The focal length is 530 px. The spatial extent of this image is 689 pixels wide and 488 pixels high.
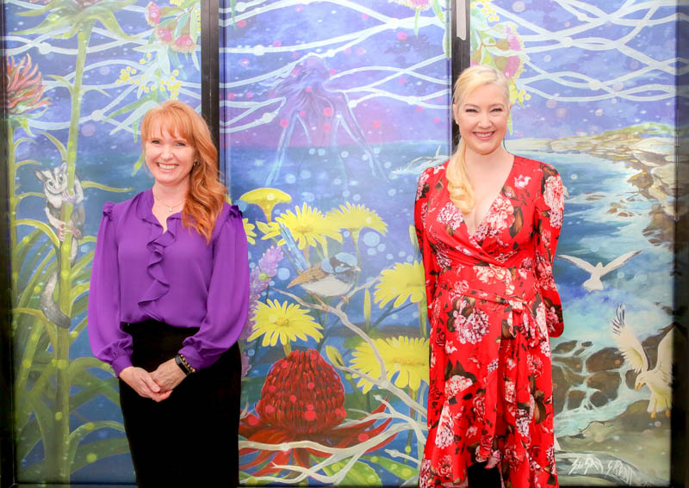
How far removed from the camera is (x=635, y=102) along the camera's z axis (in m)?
2.29

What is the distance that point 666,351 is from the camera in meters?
2.32

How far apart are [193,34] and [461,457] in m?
2.02

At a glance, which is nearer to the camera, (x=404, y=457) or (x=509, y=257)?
(x=509, y=257)

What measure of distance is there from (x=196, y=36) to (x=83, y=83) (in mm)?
549

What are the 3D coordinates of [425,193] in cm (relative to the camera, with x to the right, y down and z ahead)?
(30, -19, 196)

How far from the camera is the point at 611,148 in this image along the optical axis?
2.30 m

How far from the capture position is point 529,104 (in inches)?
90.4

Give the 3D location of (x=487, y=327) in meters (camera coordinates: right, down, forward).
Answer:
(0.47, 0.27, 1.72)

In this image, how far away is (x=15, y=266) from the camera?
95.0 inches

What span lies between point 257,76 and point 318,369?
4.34 feet

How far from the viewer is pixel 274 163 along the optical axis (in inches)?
92.3

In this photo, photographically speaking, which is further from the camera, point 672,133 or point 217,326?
point 672,133

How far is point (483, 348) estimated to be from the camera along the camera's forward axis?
5.66 ft

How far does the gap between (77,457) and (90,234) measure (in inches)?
40.0

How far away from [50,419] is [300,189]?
155 centimetres

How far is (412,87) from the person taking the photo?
230 cm

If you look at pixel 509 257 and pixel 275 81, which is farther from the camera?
pixel 275 81

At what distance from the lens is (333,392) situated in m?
2.34

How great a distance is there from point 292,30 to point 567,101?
1239 mm

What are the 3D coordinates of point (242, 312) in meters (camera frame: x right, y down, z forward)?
(-0.33, 0.22, 1.73)
